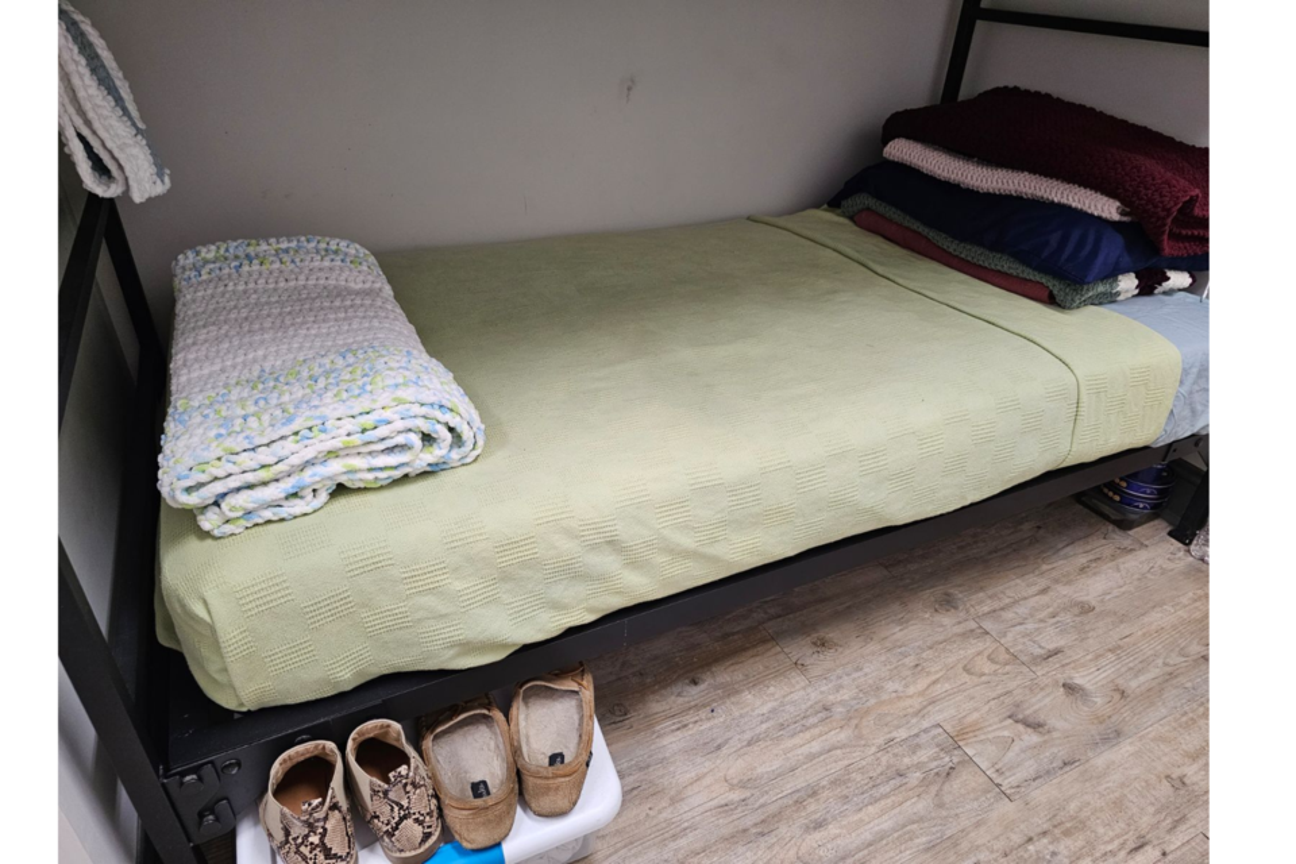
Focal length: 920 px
more remote of point (409, 161) and point (1106, 367) = point (409, 161)
the white knitted blanket at (299, 384) vs the maroon folded blanket at (1079, 157) closest = the white knitted blanket
distance camera to the pillow at (1018, 227) = 1.60 m
the tan slipper at (473, 771) distance to camera = 1.07 m
the green blanket at (654, 446) distance from viewpoint = 1.11 m
depth of the pair of shoe at (512, 753) = 1.06 m
the tan slipper at (473, 771) to the maroon folded blanket at (1079, 157) dist = 1.36 m
